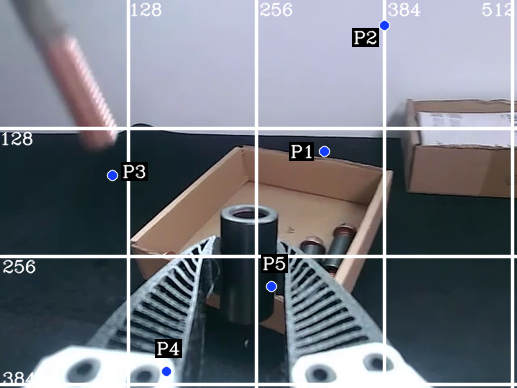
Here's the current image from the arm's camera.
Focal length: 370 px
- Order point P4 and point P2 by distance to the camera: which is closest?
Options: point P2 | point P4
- point P4
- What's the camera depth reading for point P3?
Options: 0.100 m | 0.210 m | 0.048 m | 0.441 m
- 0.441 m
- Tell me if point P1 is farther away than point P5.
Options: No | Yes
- Yes
